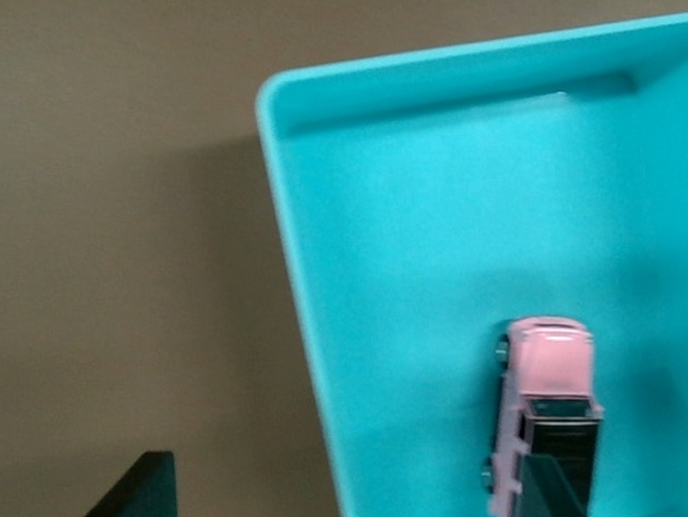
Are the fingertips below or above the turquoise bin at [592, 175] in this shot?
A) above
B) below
B
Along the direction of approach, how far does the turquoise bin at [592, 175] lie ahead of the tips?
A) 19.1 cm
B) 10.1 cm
A
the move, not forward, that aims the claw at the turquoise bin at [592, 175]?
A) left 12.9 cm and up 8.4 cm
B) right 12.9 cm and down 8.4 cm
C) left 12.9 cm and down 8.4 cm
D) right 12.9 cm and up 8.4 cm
D
